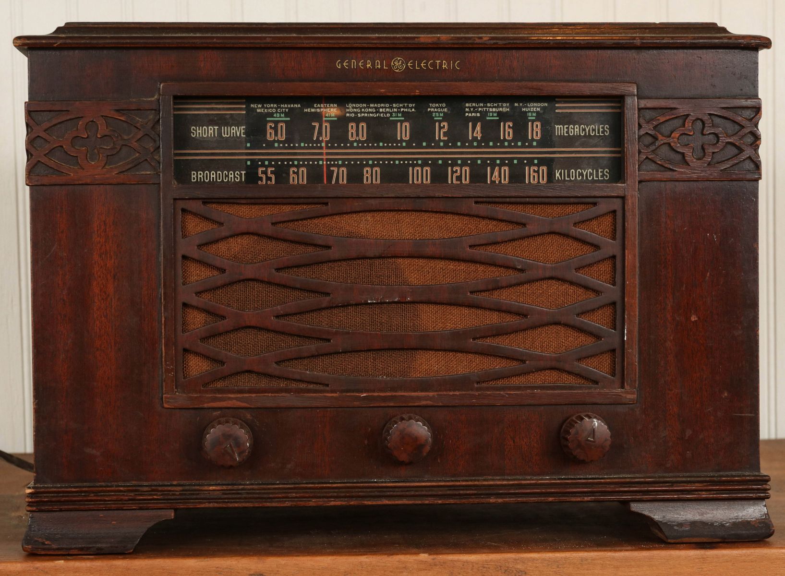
Operator: What is the distance between the cabinet base molding near (x=389, y=489) and the cabinet foot near (x=90, y=530), measured point to point (inches)?
Robot: Roughly 7.0 inches.
Operator: Could you estimate how far the radio near (x=389, y=270) is from the camera (inches)?
Robot: It's roughly 26.9 inches from the lens.
Operator: Distance of the carved fretwork panel near (x=399, y=298) from camera < 20 inches? Reply YES or NO.
Robot: NO
Operator: Depth of the dial glass panel near (x=396, y=139) from the viewer (inches)?
Robot: It's 26.9 inches away.
Operator: What's the depth of the cabinet base molding near (x=389, y=489) in this frame (inches)?
Robot: Roughly 26.8 inches from the viewpoint.
Operator: distance from camera to the cabinet foot near (x=90, y=530) (inches)?
Robot: Looks like 26.4 inches.
Operator: Work out how far point (x=120, y=161) is from the camera's viewpoint. [inches]
Robot: It's about 26.5 inches away.
